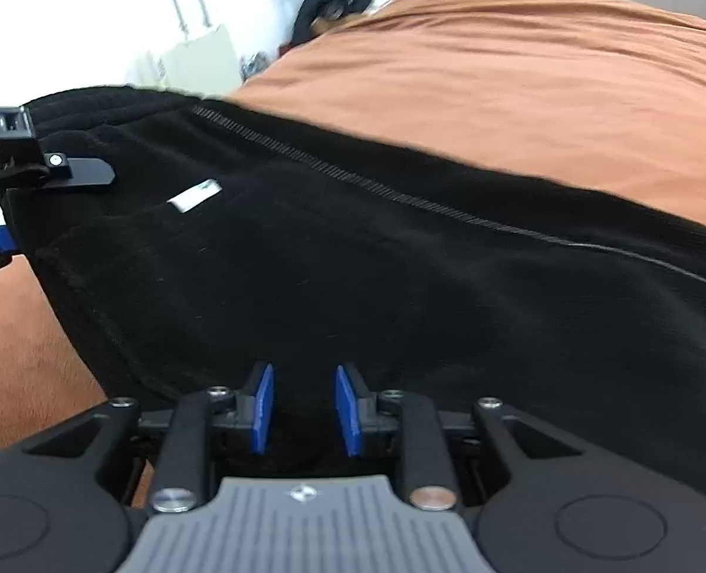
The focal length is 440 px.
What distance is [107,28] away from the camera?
1162 millimetres

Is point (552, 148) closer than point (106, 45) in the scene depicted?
Yes

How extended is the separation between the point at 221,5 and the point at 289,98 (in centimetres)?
159.7

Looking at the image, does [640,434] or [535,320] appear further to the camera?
[535,320]

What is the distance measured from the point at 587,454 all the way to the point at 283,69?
0.580m

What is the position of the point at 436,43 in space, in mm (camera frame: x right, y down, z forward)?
(119, -323, 521)

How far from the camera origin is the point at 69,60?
1.092 m

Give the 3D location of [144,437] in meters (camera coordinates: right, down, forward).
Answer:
(-0.043, 0.032, 0.081)

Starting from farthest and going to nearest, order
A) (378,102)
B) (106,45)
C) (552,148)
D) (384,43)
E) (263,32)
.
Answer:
(263,32), (106,45), (384,43), (378,102), (552,148)

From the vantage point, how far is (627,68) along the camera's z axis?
0.419 meters

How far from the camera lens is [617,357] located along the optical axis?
0.149 meters

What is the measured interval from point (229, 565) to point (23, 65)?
60.05 inches

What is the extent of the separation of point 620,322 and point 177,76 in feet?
4.894

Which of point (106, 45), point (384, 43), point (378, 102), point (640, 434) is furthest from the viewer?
point (106, 45)

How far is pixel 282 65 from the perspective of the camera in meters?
0.555

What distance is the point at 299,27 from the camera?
1.921 metres

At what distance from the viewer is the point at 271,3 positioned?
71.04 inches

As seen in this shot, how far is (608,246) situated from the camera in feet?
0.603

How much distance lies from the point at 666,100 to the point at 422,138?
29.5 cm

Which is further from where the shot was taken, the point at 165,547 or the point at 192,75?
the point at 192,75

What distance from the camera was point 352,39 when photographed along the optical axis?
59.2 cm

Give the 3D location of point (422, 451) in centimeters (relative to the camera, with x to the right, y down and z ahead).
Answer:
(1.3, 2.9, 7.4)

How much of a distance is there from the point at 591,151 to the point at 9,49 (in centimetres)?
148.4
